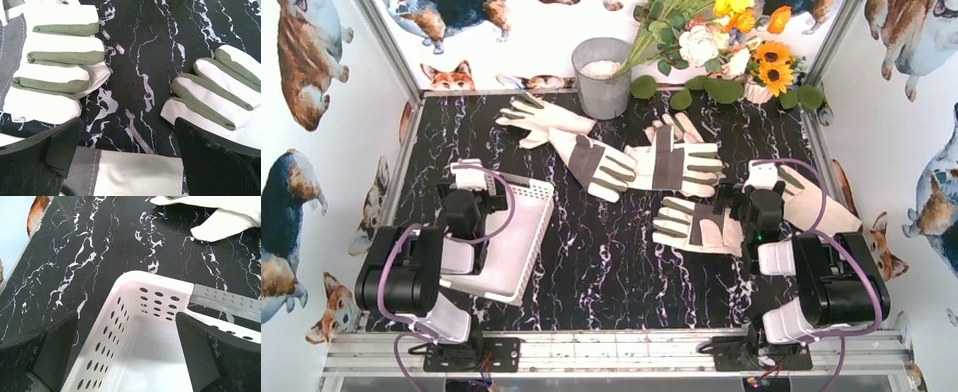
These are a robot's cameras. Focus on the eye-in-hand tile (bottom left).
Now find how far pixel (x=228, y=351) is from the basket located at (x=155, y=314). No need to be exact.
5 in
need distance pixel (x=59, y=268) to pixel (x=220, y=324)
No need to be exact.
10 in
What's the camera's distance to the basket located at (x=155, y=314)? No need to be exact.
7 in
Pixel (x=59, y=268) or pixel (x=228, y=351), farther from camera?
pixel (x=59, y=268)
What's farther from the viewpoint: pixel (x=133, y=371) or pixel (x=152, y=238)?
pixel (x=152, y=238)
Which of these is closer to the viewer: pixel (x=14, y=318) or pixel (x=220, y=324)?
pixel (x=220, y=324)
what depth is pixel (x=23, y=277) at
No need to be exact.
11 in
